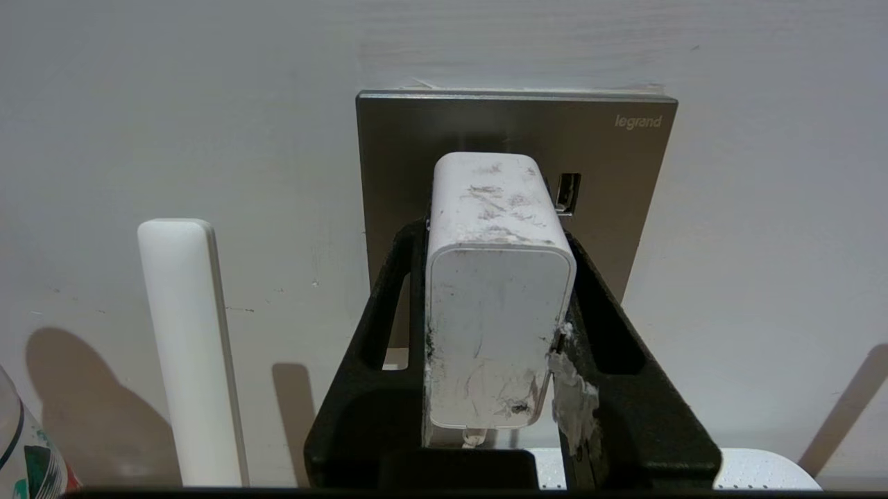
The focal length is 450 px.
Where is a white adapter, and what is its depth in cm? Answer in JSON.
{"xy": [501, 264], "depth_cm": 9.3}
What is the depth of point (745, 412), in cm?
20.4
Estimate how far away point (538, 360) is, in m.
0.11
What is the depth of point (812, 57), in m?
0.13
